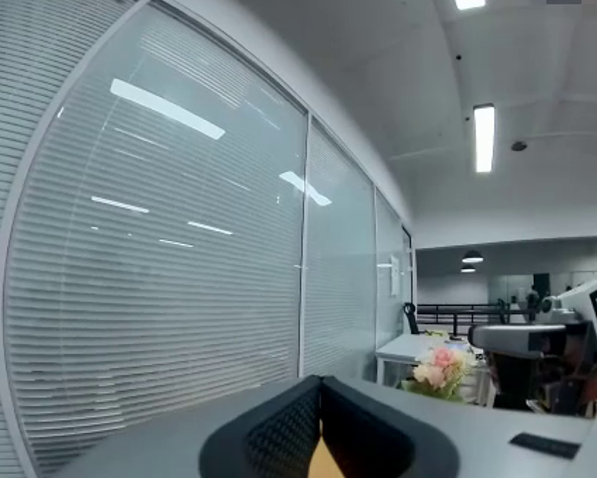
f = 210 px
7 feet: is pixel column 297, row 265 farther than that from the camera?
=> no
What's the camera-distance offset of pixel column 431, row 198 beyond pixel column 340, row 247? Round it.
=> 7 feet behind.
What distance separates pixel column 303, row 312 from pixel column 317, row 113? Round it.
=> I get 4 feet.
